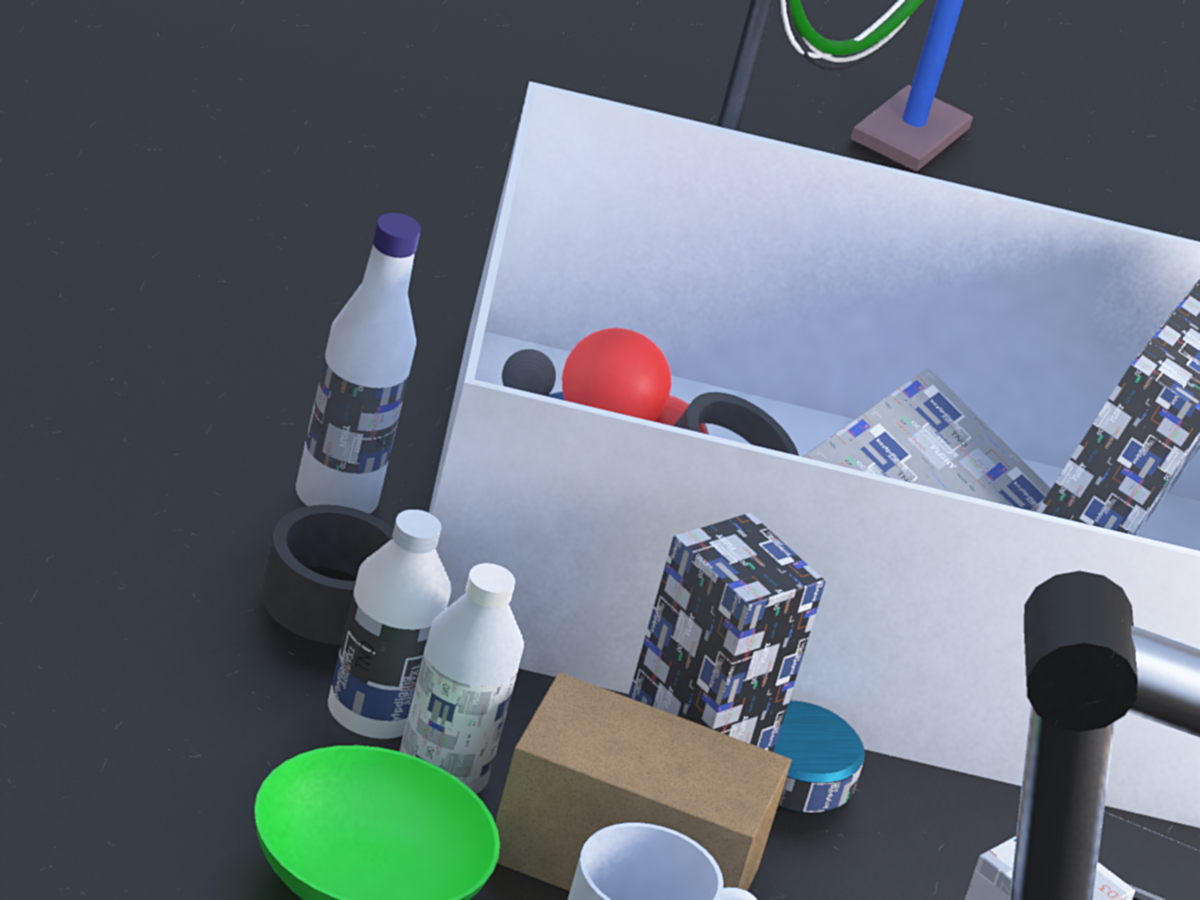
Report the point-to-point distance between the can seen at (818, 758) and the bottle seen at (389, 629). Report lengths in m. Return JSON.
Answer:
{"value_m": 0.31}
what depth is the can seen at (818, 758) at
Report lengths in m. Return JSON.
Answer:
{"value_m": 3.28}
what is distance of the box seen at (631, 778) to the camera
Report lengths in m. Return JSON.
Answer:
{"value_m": 3.12}
